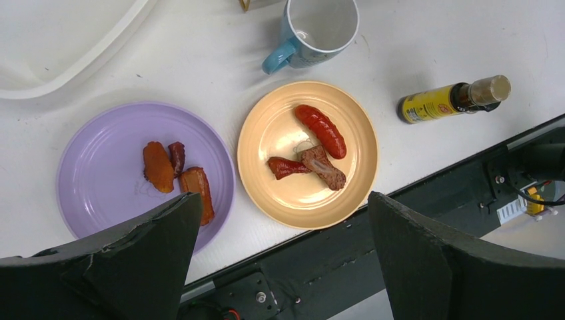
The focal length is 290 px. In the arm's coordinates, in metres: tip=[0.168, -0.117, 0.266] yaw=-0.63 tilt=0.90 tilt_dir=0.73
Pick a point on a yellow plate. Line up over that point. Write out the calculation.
Yellow plate: at (297, 200)
Where the gripper would land: (241, 177)
Offset right in the image ≈ 0.079 m
Offset up in the image ≈ -0.034 m
Image right, in the arm's axes = (cos(yaw), sin(yaw)) = (cos(-0.63), sin(-0.63)) = (0.808, -0.589)
Image up, in the arm's axes = (-sin(yaw), cos(yaw)) = (0.589, 0.808)
Move = offset right × image right + offset up × image up = 0.079 × (0.808, -0.589) + (-0.034) × (0.589, 0.808) = (0.044, -0.074) m
Goal = tip + move = (0.168, -0.117) + (0.044, -0.074) = (0.212, -0.191) m
Length of the move = √(0.044² + (-0.074)²) = 0.086 m
Lined up before the move (within 0.02 m)? 0.086 ≥ 0.02, so no
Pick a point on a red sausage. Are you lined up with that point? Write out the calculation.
Red sausage: at (308, 115)
Where the gripper would land: (241, 177)
Offset right in the image ≈ 0.089 m
Offset up in the image ≈ 0.082 m
Image right, in the arm's axes = (cos(yaw), sin(yaw)) = (cos(-0.63), sin(-0.63)) = (0.808, -0.589)
Image up, in the arm's axes = (-sin(yaw), cos(yaw)) = (0.589, 0.808)
Move = offset right × image right + offset up × image up = 0.089 × (0.808, -0.589) + 0.082 × (0.589, 0.808) = (0.120, 0.014) m
Goal = tip + move = (0.168, -0.117) + (0.120, 0.014) = (0.288, -0.103) m
Length of the move = √(0.120² + 0.014²) = 0.121 m
Lined up (within 0.02 m)? 0.121 ≥ 0.02, so no
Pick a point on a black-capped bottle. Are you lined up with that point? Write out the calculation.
Black-capped bottle: at (462, 98)
Where the gripper would land: (241, 177)
Offset right in the image ≈ 0.249 m
Offset up in the image ≈ 0.095 m
Image right, in the arm's axes = (cos(yaw), sin(yaw)) = (cos(-0.63), sin(-0.63)) = (0.808, -0.589)
Image up, in the arm's axes = (-sin(yaw), cos(yaw)) = (0.589, 0.808)
Move = offset right × image right + offset up × image up = 0.249 × (0.808, -0.589) + 0.095 × (0.589, 0.808) = (0.257, -0.070) m
Goal = tip + move = (0.168, -0.117) + (0.257, -0.070) = (0.425, -0.187) m
Length of the move = √(0.257² + (-0.070)²) = 0.266 m
Lined up (within 0.02 m)? 0.266 ≥ 0.02, so no
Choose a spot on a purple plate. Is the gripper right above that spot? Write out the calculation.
Purple plate: at (106, 195)
Where the gripper would land: (241, 177)
Offset right in the image ≈ -0.160 m
Offset up in the image ≈ -0.021 m
Image right, in the arm's axes = (cos(yaw), sin(yaw)) = (cos(-0.63), sin(-0.63)) = (0.808, -0.589)
Image up, in the arm's axes = (-sin(yaw), cos(yaw)) = (0.589, 0.808)
Move = offset right × image right + offset up × image up = -0.160 × (0.808, -0.589) + (-0.021) × (0.589, 0.808) = (-0.142, 0.077) m
Goal = tip + move = (0.168, -0.117) + (-0.142, 0.077) = (0.026, -0.040) m
Length of the move = √((-0.142)² + 0.077²) = 0.162 m
Lined up (within 0.02 m)? 0.162 ≥ 0.02, so no
